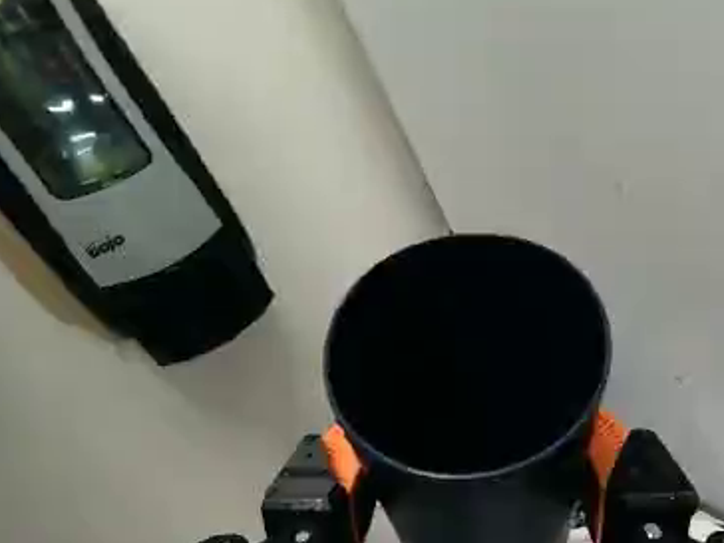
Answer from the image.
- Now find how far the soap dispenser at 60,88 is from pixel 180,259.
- I get 105 mm.
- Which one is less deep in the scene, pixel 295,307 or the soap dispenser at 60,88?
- It's the soap dispenser at 60,88.
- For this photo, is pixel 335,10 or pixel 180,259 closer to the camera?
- The closer one is pixel 180,259.
